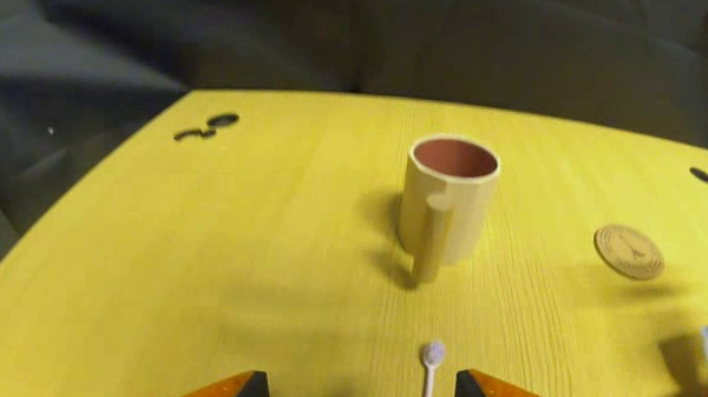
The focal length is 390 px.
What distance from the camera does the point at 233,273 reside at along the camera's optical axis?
0.30 m

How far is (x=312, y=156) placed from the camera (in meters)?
0.47

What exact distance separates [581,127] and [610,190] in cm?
22.5

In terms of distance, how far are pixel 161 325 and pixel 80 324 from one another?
0.08 m

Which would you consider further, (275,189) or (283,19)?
(283,19)

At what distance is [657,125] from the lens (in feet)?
1.79

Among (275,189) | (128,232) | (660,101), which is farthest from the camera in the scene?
(660,101)

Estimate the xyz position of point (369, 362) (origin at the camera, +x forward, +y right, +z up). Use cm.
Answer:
(23.8, 1.0, -12.8)

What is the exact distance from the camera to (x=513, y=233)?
1.169ft

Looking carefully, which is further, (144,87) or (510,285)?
(144,87)

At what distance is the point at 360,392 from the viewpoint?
0.22 meters

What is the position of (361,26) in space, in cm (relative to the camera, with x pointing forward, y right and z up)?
(51.5, 1.0, 29.4)

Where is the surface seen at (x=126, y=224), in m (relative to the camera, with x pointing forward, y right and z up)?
(0.350, -0.242, -0.029)

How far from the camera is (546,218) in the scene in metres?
0.38

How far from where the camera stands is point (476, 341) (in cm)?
25.1

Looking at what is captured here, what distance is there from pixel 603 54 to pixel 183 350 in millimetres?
694

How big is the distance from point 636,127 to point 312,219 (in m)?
0.64

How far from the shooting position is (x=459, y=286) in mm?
299

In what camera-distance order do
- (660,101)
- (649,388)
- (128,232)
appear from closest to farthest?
1. (649,388)
2. (128,232)
3. (660,101)

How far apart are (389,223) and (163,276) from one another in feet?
0.72

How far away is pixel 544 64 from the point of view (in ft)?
1.68

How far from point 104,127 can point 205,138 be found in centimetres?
27.6
